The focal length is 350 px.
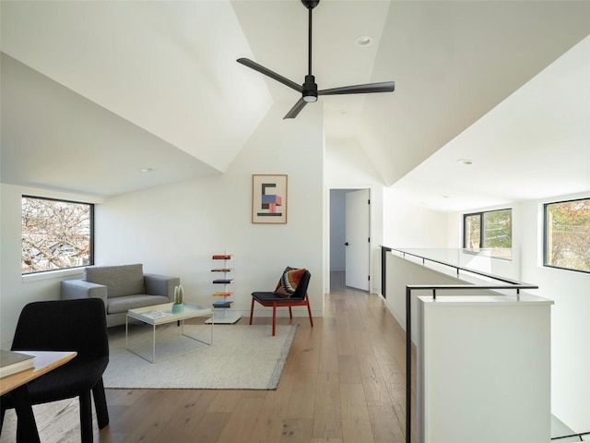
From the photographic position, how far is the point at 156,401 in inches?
100

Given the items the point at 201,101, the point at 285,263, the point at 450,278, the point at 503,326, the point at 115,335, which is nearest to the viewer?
the point at 503,326

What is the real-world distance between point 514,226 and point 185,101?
4.75 metres

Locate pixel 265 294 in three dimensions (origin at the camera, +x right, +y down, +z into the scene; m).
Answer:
(-0.37, 0.95, 4.52)

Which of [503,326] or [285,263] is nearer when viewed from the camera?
[503,326]

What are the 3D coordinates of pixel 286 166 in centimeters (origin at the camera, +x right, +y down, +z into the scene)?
(-13, -80, 511)

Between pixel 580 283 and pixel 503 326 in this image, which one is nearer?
pixel 503 326

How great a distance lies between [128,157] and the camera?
367cm

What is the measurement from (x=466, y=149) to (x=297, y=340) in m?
2.75

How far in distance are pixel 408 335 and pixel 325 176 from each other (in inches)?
207

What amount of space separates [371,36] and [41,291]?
443 cm

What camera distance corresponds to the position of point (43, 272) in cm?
410

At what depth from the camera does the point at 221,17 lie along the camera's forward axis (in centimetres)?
284

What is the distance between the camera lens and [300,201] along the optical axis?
5.09m

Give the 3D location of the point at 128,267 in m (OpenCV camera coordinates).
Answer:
(-2.22, 0.61, 4.68)

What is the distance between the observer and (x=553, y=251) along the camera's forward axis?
440 cm

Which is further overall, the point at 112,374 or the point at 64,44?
the point at 112,374

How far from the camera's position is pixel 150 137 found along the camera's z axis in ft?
10.6

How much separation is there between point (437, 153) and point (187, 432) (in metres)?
3.62

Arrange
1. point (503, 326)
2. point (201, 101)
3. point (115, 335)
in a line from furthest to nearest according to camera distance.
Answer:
point (115, 335)
point (201, 101)
point (503, 326)

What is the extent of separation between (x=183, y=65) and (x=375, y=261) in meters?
5.14

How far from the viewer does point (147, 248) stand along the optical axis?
516 centimetres

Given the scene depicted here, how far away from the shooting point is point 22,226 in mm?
3844
